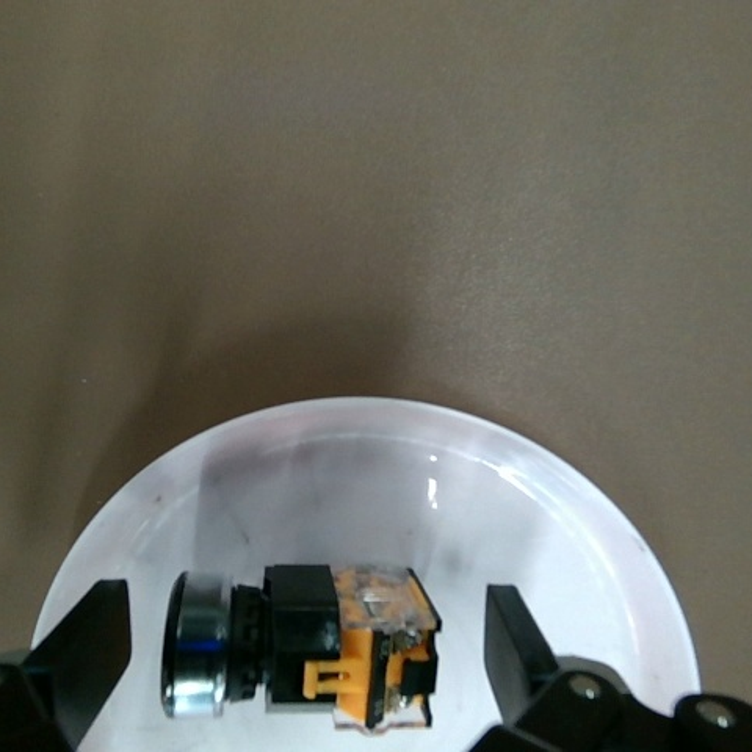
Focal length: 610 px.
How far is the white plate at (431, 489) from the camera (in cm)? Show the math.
Physical size ≈ 16.7 cm
Edges: (58, 574), (663, 574)
Size in the image = 663 − 58 = 605 px
Distance = focal length × physical size / size in the image = 610 × 16.7 / 605 = 16.8 cm
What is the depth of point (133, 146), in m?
0.17
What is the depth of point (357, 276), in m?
0.17
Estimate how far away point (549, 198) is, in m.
0.17
